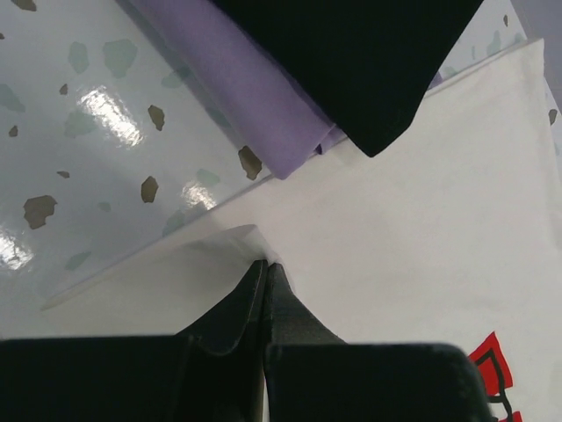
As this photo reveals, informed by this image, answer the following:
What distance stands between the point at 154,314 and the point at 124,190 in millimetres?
69

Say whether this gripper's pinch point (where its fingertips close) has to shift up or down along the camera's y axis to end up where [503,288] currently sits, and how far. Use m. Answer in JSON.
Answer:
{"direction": "down", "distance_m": 0.043}

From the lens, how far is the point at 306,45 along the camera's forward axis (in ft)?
0.547

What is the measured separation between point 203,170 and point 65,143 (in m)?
0.067

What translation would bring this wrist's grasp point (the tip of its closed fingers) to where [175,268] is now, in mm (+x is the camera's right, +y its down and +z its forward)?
(-53, 6, 41)

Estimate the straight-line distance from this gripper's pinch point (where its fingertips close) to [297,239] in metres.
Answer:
0.071

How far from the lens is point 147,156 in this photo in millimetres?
178

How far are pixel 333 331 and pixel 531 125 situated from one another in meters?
0.248

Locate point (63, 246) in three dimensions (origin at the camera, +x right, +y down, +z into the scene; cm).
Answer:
(-11.0, 1.6, 16.7)

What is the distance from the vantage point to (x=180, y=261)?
19.0 centimetres

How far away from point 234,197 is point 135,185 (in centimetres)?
5.3

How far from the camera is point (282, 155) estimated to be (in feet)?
0.583

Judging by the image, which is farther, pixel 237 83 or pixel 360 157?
pixel 360 157

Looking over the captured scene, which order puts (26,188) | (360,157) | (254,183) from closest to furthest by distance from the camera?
(26,188), (254,183), (360,157)

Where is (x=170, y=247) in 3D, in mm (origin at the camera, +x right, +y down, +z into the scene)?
(-63, 18, 187)

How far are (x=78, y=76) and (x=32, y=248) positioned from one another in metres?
0.085

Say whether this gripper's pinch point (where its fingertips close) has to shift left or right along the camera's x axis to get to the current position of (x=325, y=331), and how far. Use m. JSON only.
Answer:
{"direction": "right", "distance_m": 0.017}

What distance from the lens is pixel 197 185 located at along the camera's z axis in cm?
19.0

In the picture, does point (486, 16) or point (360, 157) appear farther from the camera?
point (486, 16)

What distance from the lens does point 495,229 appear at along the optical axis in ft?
0.956

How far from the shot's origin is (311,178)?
8.50 inches

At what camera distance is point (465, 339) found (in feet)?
0.957

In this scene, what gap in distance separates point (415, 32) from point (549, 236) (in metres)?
0.254

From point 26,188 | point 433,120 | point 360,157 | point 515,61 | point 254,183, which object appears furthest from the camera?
point 515,61

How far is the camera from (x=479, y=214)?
0.281 metres

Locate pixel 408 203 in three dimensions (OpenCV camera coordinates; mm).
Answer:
(89, -8, 250)

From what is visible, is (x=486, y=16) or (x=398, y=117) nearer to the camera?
(x=398, y=117)
